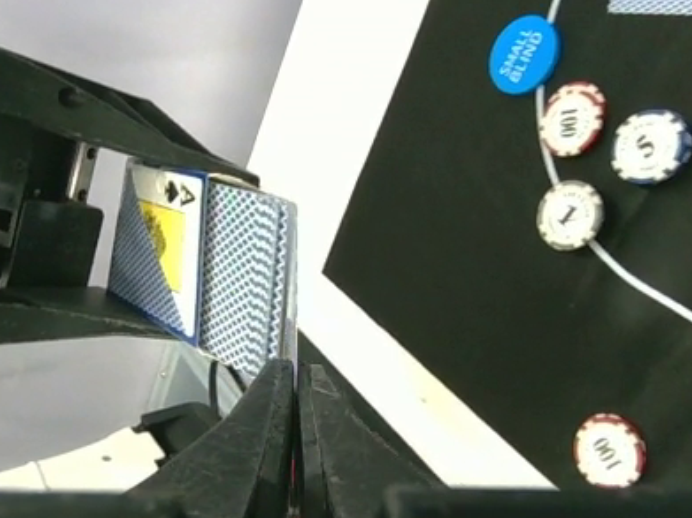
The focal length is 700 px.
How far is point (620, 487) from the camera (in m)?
0.377
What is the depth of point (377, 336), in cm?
54.9
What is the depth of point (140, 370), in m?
0.841
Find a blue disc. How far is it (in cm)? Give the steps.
Location: (524, 53)
Edge pixels: (523, 16), (523, 94)
Apparent size = 94 - 16 = 78 px
Real size ≈ 5.1 cm
Distance from the camera = focal length · real size / apparent size = 700 · 5.1 / 78 = 45.8 cm
